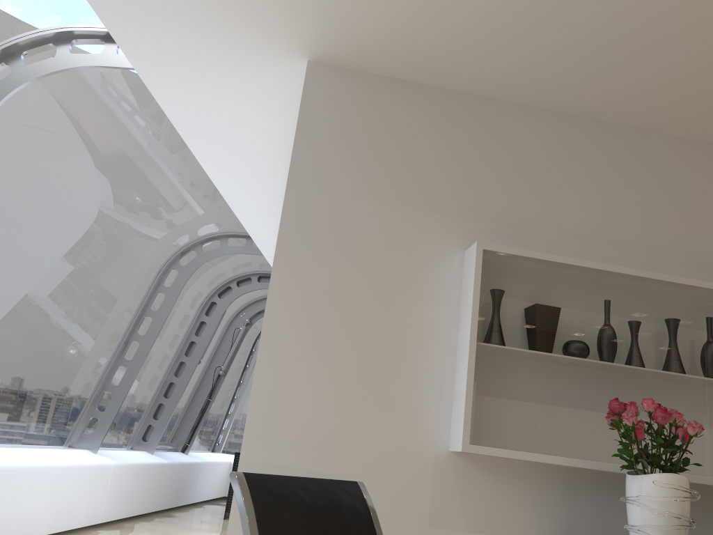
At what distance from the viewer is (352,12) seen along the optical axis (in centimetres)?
272

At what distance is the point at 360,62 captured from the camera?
3065mm

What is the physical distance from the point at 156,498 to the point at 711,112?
717 centimetres

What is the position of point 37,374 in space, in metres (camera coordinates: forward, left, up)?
(5.49, 2.84, -0.95)

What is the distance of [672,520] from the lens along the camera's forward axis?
2.19 metres

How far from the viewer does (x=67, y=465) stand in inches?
217

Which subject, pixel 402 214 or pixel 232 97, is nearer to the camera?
pixel 402 214

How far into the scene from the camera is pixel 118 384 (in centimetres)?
698

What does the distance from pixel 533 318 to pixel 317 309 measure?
3.16 feet

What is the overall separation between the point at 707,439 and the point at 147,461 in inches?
249

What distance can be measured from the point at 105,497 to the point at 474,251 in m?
5.24

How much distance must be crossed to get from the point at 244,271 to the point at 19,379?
11.5ft

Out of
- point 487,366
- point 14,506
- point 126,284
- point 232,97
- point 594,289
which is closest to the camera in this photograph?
point 487,366

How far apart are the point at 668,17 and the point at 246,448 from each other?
248 centimetres

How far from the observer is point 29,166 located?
447cm

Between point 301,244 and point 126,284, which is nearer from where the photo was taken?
point 301,244

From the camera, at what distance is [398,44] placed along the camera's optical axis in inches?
114

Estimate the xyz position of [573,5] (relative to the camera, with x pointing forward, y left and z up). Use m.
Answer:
(2.52, -0.88, 1.07)

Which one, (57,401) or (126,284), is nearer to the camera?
(57,401)

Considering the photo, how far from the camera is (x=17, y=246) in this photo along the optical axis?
4.67 m

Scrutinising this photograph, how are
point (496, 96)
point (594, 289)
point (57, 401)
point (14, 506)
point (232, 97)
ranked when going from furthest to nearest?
1. point (57, 401)
2. point (14, 506)
3. point (232, 97)
4. point (496, 96)
5. point (594, 289)

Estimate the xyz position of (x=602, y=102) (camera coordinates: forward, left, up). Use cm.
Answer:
(313, -125, 84)

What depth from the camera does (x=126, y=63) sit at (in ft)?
11.9
